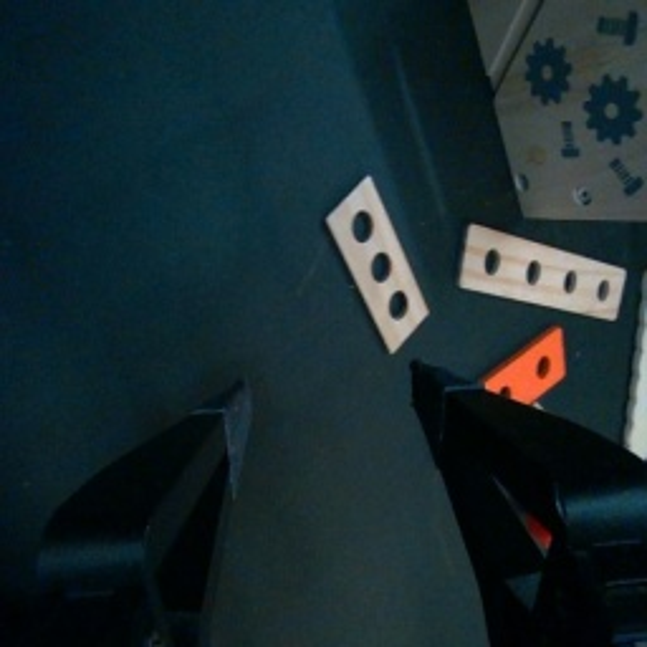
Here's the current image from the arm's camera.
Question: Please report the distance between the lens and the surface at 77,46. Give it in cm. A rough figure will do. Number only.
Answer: 15

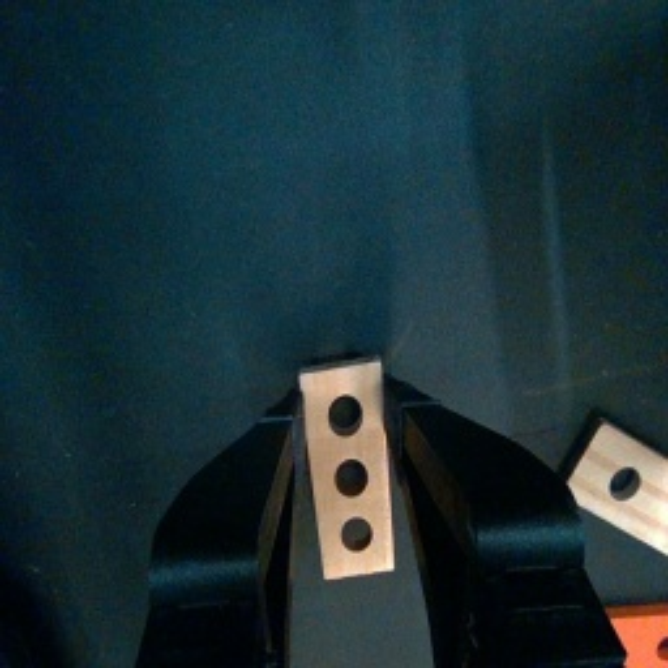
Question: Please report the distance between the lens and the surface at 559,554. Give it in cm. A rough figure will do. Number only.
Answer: 7

